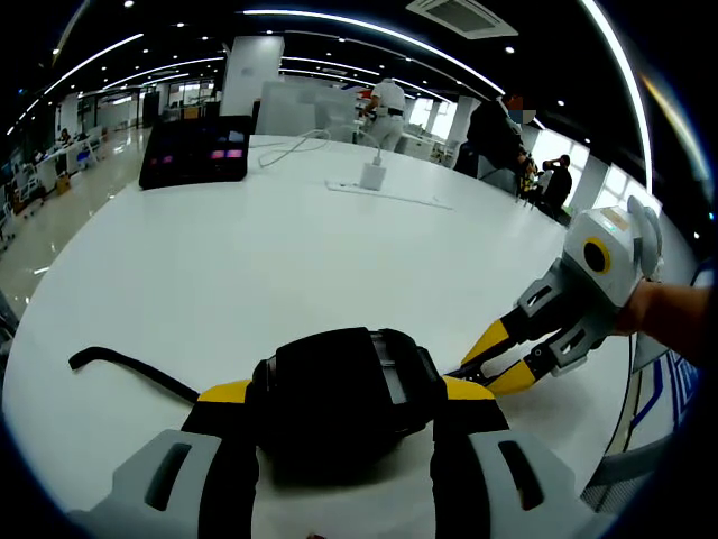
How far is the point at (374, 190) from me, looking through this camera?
The depth is 46.2 cm.
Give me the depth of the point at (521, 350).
Approximately 20.9 cm.
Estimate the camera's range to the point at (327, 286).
Roughly 22.3 cm from the viewpoint.
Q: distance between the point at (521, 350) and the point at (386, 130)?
260.1 cm
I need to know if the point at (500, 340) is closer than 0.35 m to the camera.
yep
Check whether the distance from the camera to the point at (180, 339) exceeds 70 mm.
yep
